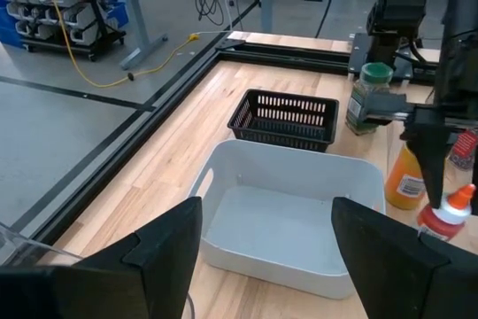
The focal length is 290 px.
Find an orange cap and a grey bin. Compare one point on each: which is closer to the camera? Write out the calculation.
Orange cap: at (459, 198), depth ≈ 25.1 cm
Grey bin: at (273, 185), depth ≈ 39.2 cm
Compare the depths: 25.1 < 39.2
Answer: orange cap
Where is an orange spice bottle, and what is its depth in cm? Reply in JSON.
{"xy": [404, 189], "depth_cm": 35.0}
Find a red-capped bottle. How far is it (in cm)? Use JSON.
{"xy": [440, 221], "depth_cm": 26.2}
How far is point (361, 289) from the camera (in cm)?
8.6
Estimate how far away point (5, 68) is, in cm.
261.3
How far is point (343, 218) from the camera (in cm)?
9.6
